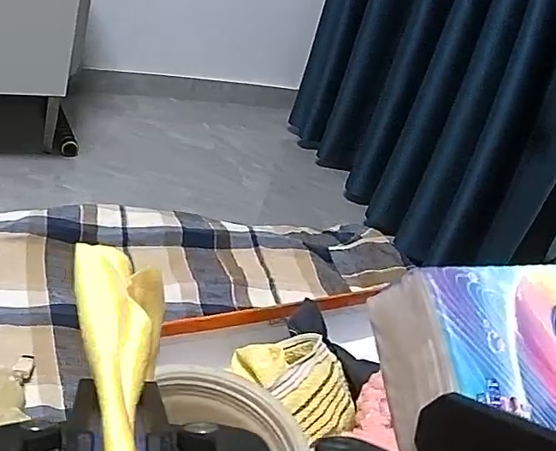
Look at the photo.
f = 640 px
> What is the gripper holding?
It is holding a yellow piece of cloth.
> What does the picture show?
A gripper holds a yellow cloth above a container of folded cloths, with a colorful packet, a plaid fabric, a grey floor and dark blue curtains around it.
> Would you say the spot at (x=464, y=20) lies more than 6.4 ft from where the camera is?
no
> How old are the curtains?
I can't tell the age of the curtains from the photo.
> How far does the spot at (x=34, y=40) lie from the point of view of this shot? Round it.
around 4 ft
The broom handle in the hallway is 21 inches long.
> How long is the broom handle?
21 inches
